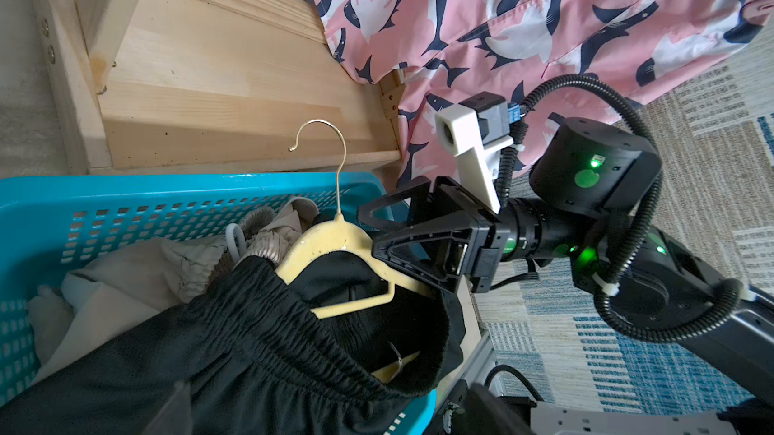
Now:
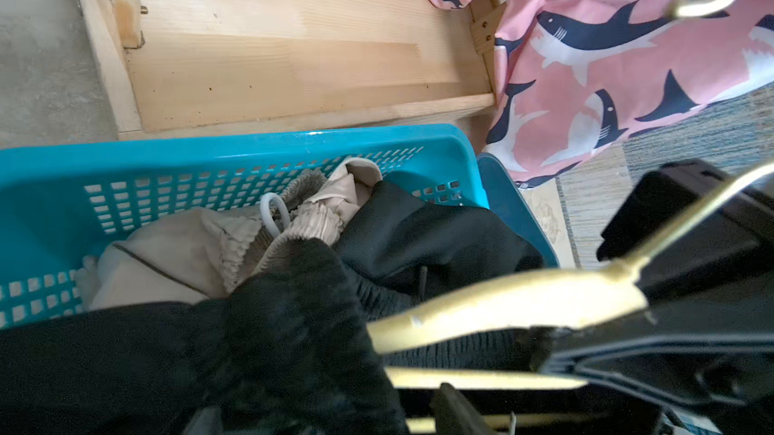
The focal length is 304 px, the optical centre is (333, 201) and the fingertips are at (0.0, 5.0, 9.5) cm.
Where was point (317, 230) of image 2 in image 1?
[276, 251]
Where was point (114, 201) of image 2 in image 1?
[90, 228]
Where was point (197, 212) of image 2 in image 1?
[156, 241]
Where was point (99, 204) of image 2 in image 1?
[75, 230]
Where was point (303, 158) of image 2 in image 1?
[257, 194]
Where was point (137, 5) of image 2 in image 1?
[111, 60]
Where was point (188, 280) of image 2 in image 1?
[152, 302]
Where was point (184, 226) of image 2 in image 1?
[143, 255]
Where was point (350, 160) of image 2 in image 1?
[294, 198]
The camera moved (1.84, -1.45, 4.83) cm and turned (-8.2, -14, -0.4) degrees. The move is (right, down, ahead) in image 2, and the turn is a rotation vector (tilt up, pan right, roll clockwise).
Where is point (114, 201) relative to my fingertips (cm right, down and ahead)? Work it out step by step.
In image 1: (90, 228)
Lens distortion: small
With the camera's turn undone = (90, 228) rotated by (8.2, 14, 0.4) degrees = (194, 182)
Parallax in x = 194 − 114 = 80 px
Pixels from centre = 194 − 333 = -139 px
Depth = (focal length × move right − pixels from centre × move ahead) / parallax = (304 × 1.84 − (-139) × 4.83) / 80 = (559.36 − (-671.37)) / 80 = 1230.73 / 80 = 15.4 cm
Right of the camera = (x − centre x) × depth / focal length = (114 − 333) × 15.4 / 304 = -11.1 cm
Down from the camera = (y − centre y) × depth / focal length = (201 − 201) × 15.4 / 304 = 0.0 cm
Offset = (right, down, depth) − fingertips = (-11.1, 0.0, 15.4) − (0.0, 5.0, 9.5) = (-11.1, -5.0, 5.9) cm
Between the fingers? no
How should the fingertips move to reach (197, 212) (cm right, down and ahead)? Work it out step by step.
In image 1: (156, 241)
Lens distortion: small
With the camera's turn undone = (156, 241) rotated by (8.2, 14, 0.4) degrees = (246, 194)
Parallax in x = 246 − 197 = 49 px
Pixels from centre = 246 − 333 = -87 px
Depth = (focal length × move right − pixels from centre × move ahead) / parallax = (304 × 1.84 − (-87) × 4.83) / 49 = (559.36 − (-420.21)) / 49 = 979.57 / 49 = 20.0 cm
Right of the camera = (x − centre x) × depth / focal length = (197 − 333) × 20.0 / 304 = -8.9 cm
Down from the camera = (y − centre y) × depth / focal length = (212 − 201) × 20.0 / 304 = 0.7 cm
Offset = (right, down, depth) − fingertips = (-8.9, 0.7, 20.0) − (0.0, 5.0, 9.5) = (-8.9, -4.3, 10.5) cm
Between the fingers? no
